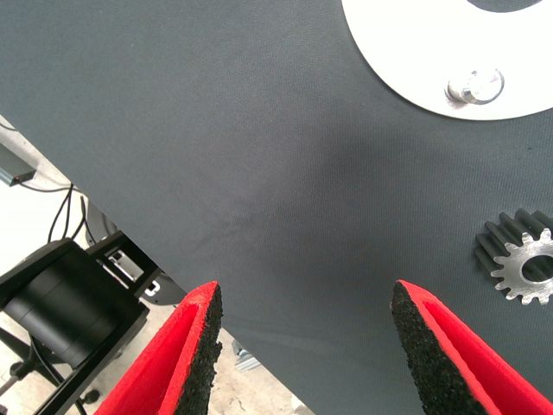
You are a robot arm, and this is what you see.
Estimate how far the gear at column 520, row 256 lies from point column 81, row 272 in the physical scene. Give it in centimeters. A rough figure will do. I get 51 cm.
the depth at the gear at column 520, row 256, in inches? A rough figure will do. 6 in.
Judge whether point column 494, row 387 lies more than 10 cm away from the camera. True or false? False
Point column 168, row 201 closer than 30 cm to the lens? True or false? True
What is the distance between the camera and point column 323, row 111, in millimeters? Around 169 mm.
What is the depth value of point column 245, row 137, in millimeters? 182 mm.
